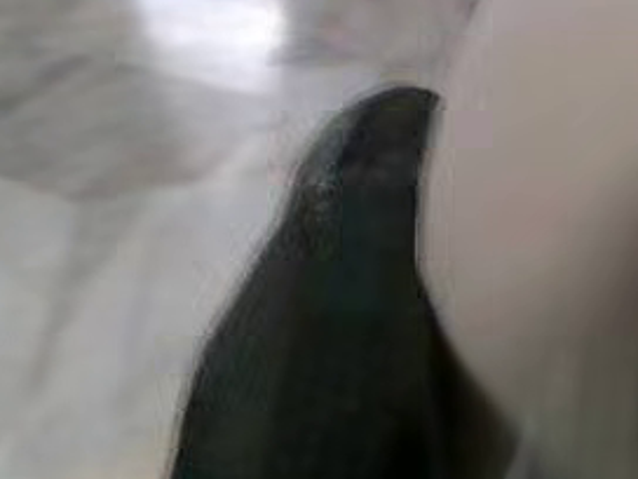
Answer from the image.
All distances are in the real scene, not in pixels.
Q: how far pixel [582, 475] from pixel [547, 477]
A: 0.003 meters
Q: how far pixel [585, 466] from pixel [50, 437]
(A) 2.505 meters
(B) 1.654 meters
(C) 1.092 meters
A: C
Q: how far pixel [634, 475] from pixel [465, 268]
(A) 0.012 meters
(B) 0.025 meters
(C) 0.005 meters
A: B
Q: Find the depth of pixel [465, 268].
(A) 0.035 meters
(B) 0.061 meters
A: B
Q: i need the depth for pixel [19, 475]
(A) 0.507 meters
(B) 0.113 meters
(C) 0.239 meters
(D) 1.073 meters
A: D
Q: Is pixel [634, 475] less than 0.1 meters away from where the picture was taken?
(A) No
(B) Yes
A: B
